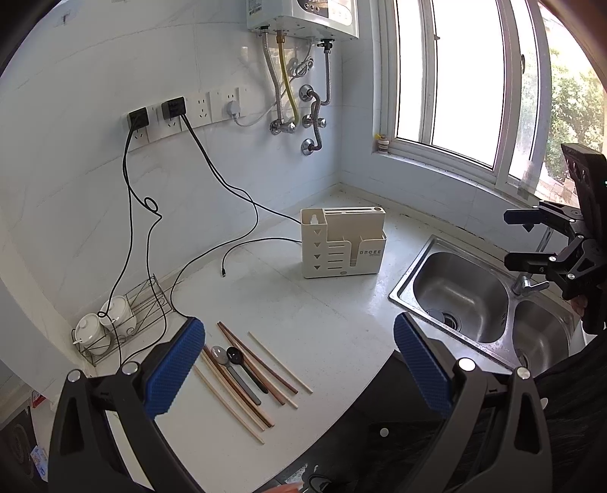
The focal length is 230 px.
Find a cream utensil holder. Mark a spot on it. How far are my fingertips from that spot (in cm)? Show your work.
Where the fingertips would meet: at (299, 315), depth ~ 13.1 cm
Cream utensil holder: at (343, 243), depth ~ 55.1 cm
Forward = object depth - fingertip depth = 55.1 - 13.1 = 42.0 cm
Right of the fingertips ~ 10.5 cm
Down from the fingertips ~ -6.2 cm
Straight-line distance = sqrt(forward**2 + right**2 + down**2) = sqrt(42.0**2 + 10.5**2 + (-6.2)**2) = 43.7 cm
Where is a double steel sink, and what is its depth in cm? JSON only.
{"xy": [467, 292], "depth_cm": 67.9}
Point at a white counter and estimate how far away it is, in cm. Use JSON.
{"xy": [304, 326], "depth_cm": 50.7}
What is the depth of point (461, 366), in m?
0.061
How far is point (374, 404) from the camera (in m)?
0.408
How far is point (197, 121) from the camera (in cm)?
47.2
